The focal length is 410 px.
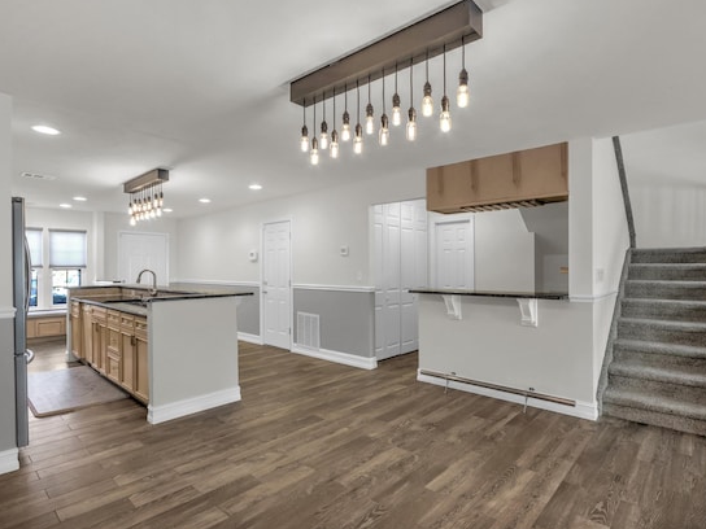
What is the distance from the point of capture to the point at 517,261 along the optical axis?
6.01 m

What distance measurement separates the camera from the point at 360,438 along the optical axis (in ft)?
10.3

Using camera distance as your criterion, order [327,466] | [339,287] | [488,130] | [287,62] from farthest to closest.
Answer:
[339,287] > [488,130] > [327,466] > [287,62]

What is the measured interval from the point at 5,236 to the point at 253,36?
2161 millimetres

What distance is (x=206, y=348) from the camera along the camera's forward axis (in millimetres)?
3935

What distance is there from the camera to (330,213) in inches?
232

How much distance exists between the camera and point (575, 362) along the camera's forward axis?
11.6 feet

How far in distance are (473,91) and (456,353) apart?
2719mm

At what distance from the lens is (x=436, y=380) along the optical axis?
450cm

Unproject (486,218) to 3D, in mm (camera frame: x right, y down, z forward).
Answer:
(2087, -721, 6309)

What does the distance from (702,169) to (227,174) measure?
219 inches

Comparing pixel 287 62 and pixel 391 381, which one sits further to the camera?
pixel 391 381

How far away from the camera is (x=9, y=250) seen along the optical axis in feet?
9.29

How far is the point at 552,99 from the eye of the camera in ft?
8.80

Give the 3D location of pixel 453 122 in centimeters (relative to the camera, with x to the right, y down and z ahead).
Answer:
(79, -111, 315)

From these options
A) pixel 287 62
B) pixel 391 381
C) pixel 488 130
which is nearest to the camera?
pixel 287 62

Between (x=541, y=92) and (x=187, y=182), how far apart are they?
14.5 feet

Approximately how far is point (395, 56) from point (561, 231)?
14.9ft

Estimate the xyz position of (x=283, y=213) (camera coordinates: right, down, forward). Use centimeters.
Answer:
(-110, -82, 663)

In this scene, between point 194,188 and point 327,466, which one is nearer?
point 327,466

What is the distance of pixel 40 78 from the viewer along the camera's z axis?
2.53m

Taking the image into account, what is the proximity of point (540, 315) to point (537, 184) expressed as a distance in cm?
121

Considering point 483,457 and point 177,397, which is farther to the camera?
point 177,397
